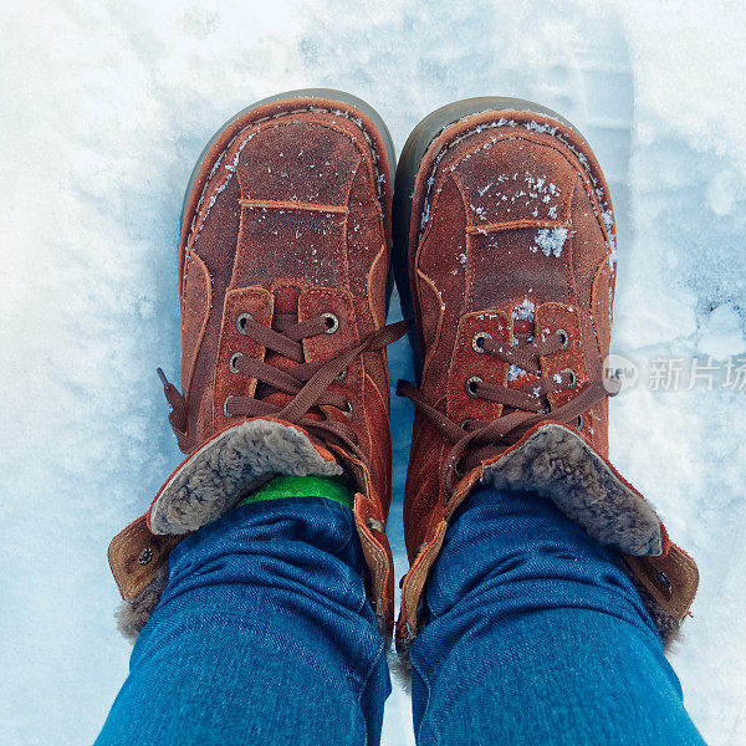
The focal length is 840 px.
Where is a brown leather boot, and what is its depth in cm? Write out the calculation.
Position in the image: (514, 337)
Opposite edges: (473, 102), (667, 635)
Apparent size = √((667 - 473)² + (635 - 102)²) = 567 px
Real size ≈ 31.1 cm
Depth = focal length × real size / apparent size = 840 × 31.1 / 567 = 46.1 cm
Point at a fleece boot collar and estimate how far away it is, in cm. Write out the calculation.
Position in the image: (205, 504)
Opposite edges: (116, 581), (297, 427)
Apparent size = √((297 - 116)² + (581 - 427)²) = 238 px
Real size ≈ 10.3 cm
Depth = focal length × real size / apparent size = 840 × 10.3 / 238 = 36.4 cm
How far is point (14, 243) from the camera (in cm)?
46.8
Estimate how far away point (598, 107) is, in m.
0.498
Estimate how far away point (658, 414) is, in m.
0.521
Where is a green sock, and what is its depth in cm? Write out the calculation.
Position in the image: (302, 490)
Opposite edges: (239, 501), (351, 490)
Apparent size = √((351 - 239)² + (501 - 490)²) = 113 px
Real size ≈ 5.1 cm
Depth = focal length × real size / apparent size = 840 × 5.1 / 113 = 37.9 cm
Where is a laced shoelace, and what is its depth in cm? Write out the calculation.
Position in the image: (294, 378)
Opposite edges: (167, 398), (405, 331)
Apparent size = √((405 - 167)² + (398 - 331)²) = 247 px
Real size ≈ 12.9 cm
Depth = focal length × real size / apparent size = 840 × 12.9 / 247 = 43.9 cm
